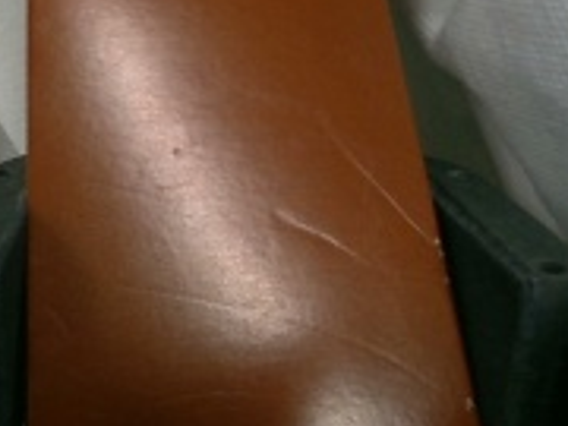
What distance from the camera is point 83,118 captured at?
0.279 feet

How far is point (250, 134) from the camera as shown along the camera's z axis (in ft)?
0.29

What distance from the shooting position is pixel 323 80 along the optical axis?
9.3 cm

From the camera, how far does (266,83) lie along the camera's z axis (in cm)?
9.1

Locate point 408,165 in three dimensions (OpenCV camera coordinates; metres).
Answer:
(0.015, -0.006, 0.092)

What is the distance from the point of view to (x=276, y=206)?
0.09m

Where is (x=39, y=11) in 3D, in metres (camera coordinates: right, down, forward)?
(-0.034, -0.028, 0.089)

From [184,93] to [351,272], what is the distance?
0.03m

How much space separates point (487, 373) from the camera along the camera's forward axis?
3.28 inches

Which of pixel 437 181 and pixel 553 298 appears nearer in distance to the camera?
pixel 553 298

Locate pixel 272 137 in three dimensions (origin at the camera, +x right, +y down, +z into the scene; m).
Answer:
(-0.002, -0.010, 0.089)

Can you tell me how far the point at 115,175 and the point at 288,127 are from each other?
2.3 centimetres

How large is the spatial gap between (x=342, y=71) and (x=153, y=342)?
0.04 metres

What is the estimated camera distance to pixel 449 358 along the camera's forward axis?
0.278ft

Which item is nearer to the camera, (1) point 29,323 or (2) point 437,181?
(1) point 29,323

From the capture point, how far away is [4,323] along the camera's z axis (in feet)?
0.23

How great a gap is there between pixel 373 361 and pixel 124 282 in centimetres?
3.0

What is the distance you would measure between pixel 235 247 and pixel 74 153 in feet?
0.08

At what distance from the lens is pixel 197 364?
7.8cm
